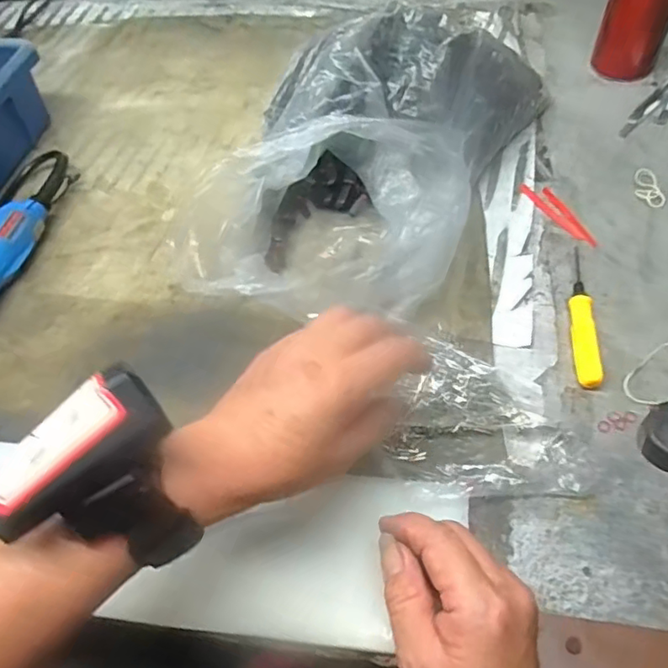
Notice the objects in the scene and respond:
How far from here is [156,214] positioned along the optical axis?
1.684 feet

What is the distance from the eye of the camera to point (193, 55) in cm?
65.5

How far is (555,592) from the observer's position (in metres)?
0.306

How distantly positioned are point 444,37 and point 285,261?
0.741ft

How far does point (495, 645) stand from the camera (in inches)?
9.16

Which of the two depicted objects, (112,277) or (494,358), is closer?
(494,358)

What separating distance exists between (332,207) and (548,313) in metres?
0.196

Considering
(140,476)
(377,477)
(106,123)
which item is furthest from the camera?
(106,123)

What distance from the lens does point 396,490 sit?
1.080 feet

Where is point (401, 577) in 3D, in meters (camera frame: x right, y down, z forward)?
(0.032, 0.115, 0.268)

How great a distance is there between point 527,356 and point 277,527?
0.203 m

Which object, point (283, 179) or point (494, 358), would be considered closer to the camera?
point (494, 358)

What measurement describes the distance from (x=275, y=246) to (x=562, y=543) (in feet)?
0.976

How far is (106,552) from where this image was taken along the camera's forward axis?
23.0 centimetres

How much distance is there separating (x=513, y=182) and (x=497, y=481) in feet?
0.888

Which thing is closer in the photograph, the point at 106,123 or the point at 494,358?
the point at 494,358

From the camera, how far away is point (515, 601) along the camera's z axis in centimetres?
24.7

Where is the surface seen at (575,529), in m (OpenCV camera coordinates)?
(0.137, 0.112, 0.325)

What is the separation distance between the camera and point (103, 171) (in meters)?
0.554

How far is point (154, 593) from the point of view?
0.320 meters

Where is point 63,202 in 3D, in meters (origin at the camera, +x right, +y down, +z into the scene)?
(-0.248, -0.120, 0.531)

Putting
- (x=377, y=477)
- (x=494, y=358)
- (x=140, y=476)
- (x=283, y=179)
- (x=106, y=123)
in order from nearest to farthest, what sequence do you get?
(x=140, y=476) → (x=377, y=477) → (x=494, y=358) → (x=283, y=179) → (x=106, y=123)

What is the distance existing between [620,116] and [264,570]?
499 millimetres
